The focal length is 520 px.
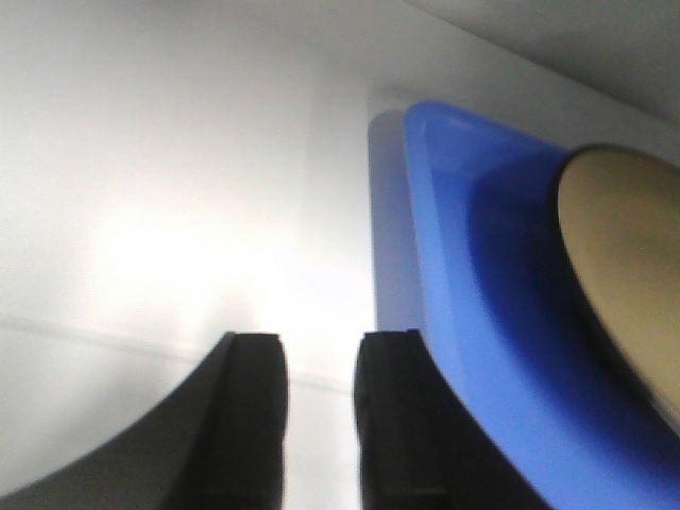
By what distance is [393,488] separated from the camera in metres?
0.064

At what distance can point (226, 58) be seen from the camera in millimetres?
312

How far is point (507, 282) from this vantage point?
0.288m

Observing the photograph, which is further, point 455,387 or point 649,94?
point 649,94

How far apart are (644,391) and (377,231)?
0.455ft

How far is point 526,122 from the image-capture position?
1.362ft

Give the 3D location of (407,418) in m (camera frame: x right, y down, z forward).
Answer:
(0.012, 0.027, 0.077)

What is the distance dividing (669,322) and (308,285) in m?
0.203

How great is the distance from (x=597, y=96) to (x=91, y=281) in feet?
1.625

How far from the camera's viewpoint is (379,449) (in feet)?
0.233

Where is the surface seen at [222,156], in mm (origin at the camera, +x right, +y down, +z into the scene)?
(-53, -39, 267)

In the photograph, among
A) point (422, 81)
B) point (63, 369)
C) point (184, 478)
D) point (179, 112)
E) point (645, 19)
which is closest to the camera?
point (184, 478)

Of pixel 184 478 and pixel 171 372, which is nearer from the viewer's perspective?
pixel 184 478

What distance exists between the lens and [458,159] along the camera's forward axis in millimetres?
323

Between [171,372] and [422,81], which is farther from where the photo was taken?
[422,81]

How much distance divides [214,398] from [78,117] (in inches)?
8.11

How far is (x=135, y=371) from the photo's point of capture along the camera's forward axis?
0.190m

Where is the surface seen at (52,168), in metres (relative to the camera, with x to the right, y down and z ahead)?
(-0.115, -0.027, 0.223)

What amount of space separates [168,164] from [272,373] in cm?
18.2

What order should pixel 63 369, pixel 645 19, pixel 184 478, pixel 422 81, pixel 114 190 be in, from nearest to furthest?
1. pixel 184 478
2. pixel 63 369
3. pixel 114 190
4. pixel 422 81
5. pixel 645 19

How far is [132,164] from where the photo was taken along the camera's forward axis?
24.1 centimetres

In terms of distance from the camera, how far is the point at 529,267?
30.2 cm

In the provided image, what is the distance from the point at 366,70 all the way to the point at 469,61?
0.120 meters
